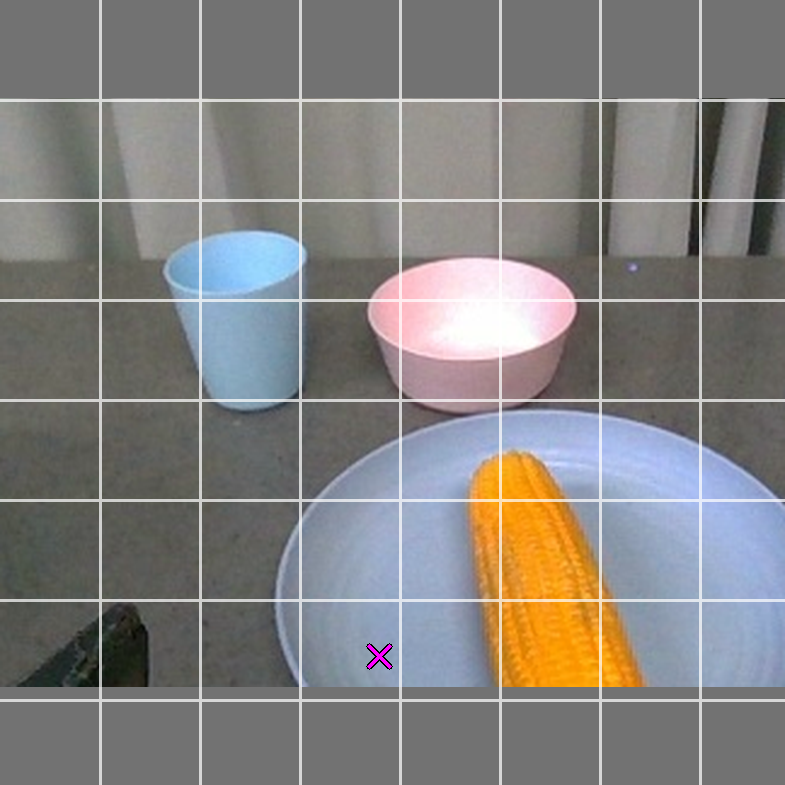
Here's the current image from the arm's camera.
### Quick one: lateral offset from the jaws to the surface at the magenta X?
42 mm left

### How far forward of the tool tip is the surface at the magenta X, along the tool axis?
about 208 mm

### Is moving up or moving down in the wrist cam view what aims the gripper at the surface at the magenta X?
down

